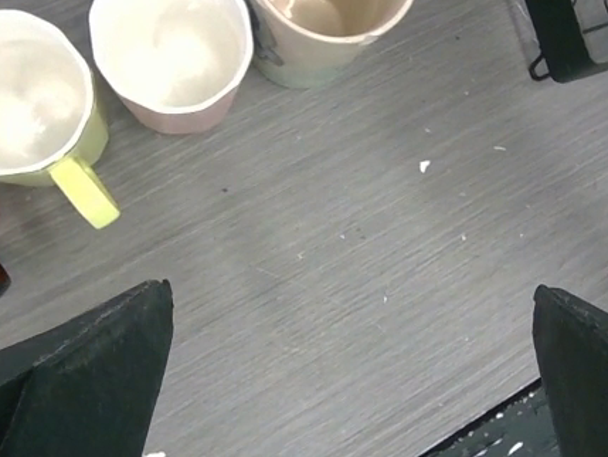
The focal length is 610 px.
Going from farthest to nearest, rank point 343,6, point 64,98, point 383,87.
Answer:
point 383,87
point 343,6
point 64,98

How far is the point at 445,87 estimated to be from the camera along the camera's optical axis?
465mm

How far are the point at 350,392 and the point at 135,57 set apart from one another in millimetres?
270

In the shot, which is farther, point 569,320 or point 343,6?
point 343,6

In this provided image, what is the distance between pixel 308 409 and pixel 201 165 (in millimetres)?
188

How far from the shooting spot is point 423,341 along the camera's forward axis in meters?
0.457

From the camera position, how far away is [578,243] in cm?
48.0

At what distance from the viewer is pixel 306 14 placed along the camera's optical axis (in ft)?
1.464

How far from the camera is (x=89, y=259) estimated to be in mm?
421

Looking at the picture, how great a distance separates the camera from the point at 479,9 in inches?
18.53

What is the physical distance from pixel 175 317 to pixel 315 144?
15.6cm

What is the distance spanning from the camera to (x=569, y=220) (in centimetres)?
47.9

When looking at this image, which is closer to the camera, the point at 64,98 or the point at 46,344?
the point at 46,344

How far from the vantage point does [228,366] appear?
43.4 cm

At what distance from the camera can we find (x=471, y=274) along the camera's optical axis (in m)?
0.464

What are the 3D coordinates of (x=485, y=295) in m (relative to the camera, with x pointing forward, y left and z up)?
(0.466, -0.141, -0.052)

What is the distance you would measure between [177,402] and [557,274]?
304mm

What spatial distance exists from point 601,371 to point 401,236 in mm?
354

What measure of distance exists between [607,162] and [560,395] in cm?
42.1

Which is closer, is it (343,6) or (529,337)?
(343,6)

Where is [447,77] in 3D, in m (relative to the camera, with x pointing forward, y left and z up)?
(0.465, -0.111, 0.117)

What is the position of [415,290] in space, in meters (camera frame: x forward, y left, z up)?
(0.457, -0.085, -0.046)

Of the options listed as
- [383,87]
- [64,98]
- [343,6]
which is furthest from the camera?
[383,87]
